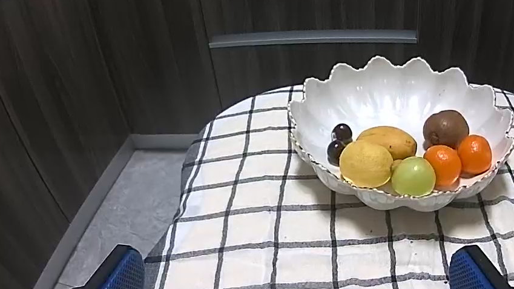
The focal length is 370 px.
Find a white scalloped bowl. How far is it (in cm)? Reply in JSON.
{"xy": [385, 94], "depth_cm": 55.0}
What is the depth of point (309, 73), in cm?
105.8
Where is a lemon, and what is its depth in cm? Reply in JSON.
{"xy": [366, 163], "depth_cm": 39.7}
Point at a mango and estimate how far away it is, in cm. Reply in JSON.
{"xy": [389, 140], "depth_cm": 44.0}
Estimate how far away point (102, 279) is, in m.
0.086
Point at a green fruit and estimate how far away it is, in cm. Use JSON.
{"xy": [412, 176], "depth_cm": 38.5}
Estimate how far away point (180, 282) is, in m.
0.345
